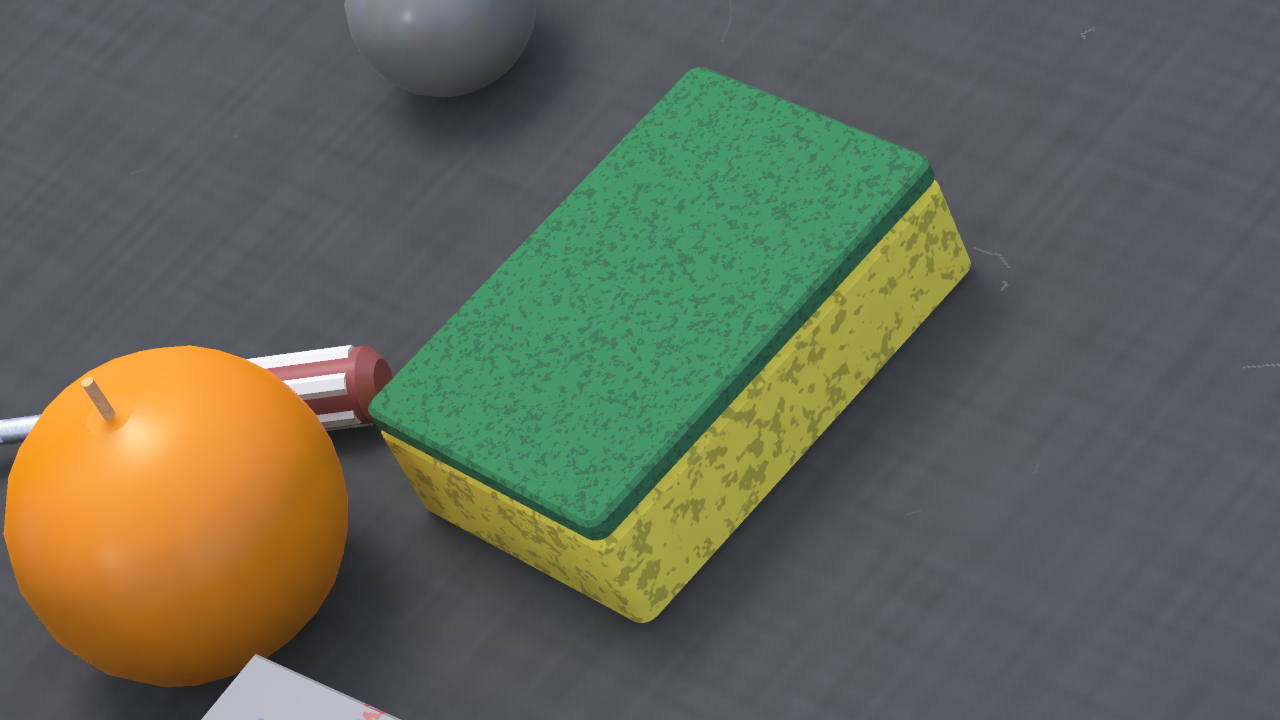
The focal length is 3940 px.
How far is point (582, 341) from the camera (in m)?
0.775
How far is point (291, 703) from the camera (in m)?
0.724
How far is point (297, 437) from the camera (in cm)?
76.8
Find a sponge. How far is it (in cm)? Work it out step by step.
Location: (672, 339)
Edges: (485, 540), (856, 129)
Span in pixels = √((856 − 485)² + (540 − 129)²) = 554 px
Actual span ≈ 11.1 cm
Depth = focal length × actual span ÷ span in pixels = 3940 × 11.1 ÷ 554 = 78.9 cm
